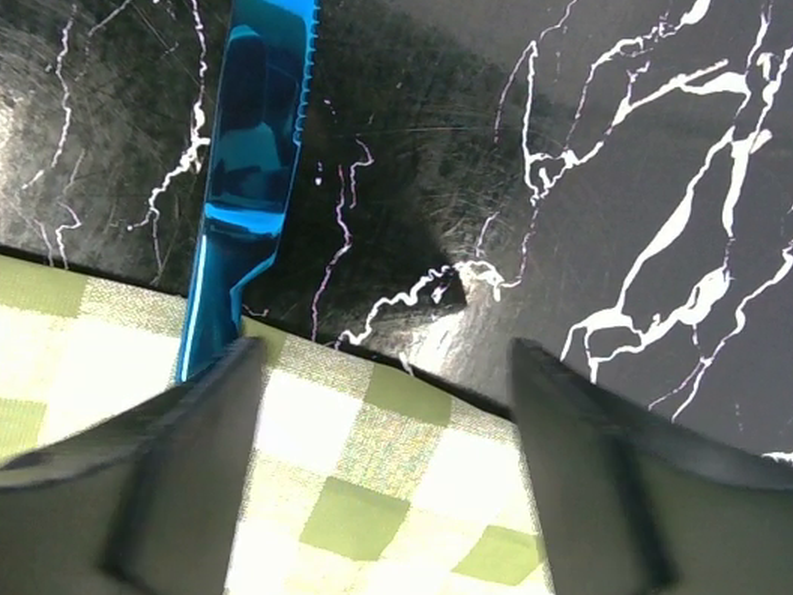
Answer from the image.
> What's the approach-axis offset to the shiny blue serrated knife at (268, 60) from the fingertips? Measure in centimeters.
3.7
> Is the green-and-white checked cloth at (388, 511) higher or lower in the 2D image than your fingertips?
lower
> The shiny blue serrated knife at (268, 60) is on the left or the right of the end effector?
left
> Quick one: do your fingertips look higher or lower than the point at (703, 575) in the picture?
higher
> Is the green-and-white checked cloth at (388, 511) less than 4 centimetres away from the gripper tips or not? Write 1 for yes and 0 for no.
0
